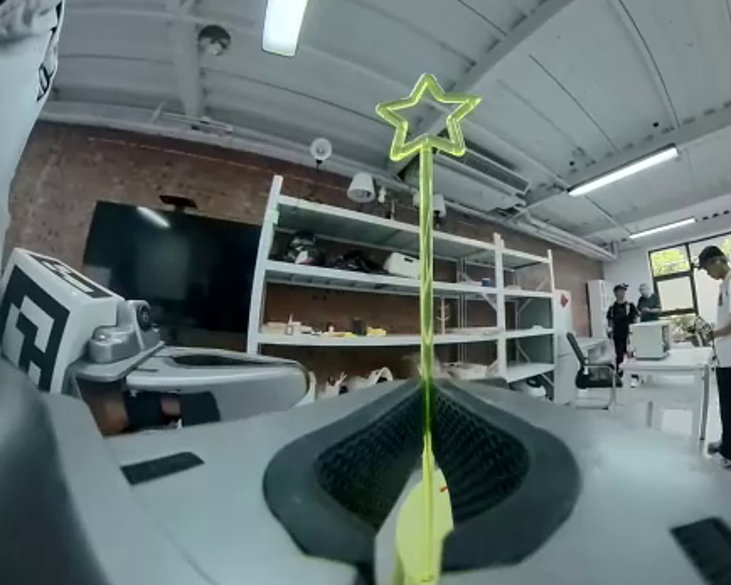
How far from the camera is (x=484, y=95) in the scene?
1584 mm

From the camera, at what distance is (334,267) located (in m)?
1.87

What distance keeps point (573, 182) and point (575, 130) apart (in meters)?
0.93

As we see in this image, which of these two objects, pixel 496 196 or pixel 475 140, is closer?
pixel 475 140

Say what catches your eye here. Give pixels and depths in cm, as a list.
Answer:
- translucent yellow-green plastic star stick (426, 118): 195.7 cm

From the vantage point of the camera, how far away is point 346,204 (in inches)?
101.60

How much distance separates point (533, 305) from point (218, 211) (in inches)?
149.50

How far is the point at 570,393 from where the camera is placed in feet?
9.03

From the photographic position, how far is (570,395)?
274.9 cm

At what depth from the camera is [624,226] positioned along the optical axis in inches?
119.77

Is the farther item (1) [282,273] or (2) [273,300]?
(2) [273,300]

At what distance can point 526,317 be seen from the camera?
3.09 m

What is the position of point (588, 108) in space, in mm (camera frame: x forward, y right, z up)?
(1343, 1957, 1638)

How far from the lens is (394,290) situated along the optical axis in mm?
2589

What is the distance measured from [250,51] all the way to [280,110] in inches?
27.06

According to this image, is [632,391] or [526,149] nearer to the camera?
[632,391]

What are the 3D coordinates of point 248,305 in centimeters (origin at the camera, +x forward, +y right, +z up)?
(181.8, -83.2, -10.8)

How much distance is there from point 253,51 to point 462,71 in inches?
65.99
